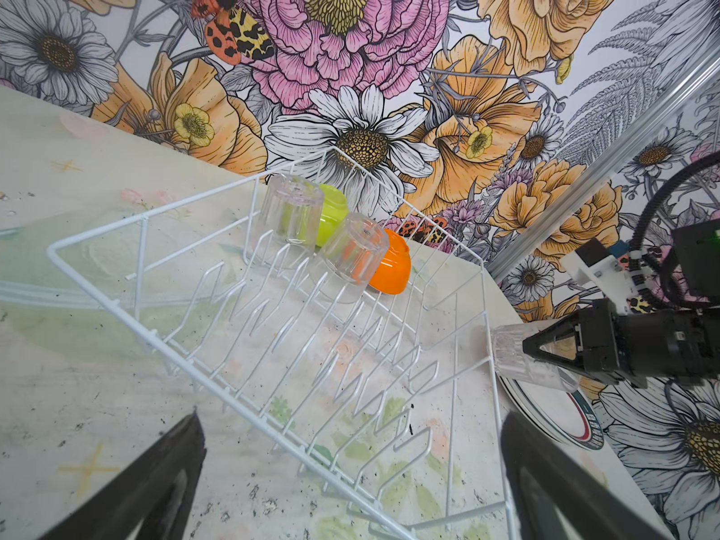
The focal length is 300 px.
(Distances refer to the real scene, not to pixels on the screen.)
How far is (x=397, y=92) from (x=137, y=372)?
20.65 inches

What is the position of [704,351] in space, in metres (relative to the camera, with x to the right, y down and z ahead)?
(0.290, 0.064, 0.264)

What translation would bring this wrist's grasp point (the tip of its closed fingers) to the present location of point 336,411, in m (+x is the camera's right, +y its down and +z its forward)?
(-0.023, 0.091, 0.229)

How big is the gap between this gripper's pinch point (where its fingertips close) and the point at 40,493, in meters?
0.22

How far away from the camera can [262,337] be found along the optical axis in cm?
34.0

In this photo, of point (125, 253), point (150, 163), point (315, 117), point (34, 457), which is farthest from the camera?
point (315, 117)

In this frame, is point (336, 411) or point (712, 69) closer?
point (336, 411)

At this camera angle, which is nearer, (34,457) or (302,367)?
(34,457)

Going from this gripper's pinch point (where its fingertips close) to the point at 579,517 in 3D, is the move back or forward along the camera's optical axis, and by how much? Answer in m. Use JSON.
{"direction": "back", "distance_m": 0.027}

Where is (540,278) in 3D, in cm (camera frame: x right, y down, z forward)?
(49.1, 2.1, 83.6)

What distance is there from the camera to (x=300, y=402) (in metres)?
0.31

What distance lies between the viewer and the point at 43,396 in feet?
0.69

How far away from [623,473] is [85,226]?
87.2cm

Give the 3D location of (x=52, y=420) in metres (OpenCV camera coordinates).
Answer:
(-0.210, 0.096, 0.206)

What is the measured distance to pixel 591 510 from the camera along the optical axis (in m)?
0.07

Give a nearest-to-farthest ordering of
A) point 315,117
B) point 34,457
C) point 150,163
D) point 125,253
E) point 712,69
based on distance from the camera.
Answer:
point 34,457
point 125,253
point 150,163
point 315,117
point 712,69

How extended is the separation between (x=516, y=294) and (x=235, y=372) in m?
0.82

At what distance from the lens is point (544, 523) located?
0.272ft

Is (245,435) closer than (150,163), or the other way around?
(245,435)

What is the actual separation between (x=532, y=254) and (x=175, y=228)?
0.87 m

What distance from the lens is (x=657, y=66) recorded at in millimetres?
617

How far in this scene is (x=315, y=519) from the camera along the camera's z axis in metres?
0.25

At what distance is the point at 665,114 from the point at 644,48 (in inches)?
6.47

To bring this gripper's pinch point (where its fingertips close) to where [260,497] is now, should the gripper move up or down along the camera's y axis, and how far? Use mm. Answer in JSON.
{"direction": "down", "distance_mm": 119}

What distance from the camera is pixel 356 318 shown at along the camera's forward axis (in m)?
0.44

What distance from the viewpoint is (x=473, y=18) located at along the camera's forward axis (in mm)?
480

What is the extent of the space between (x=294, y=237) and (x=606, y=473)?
0.63 m
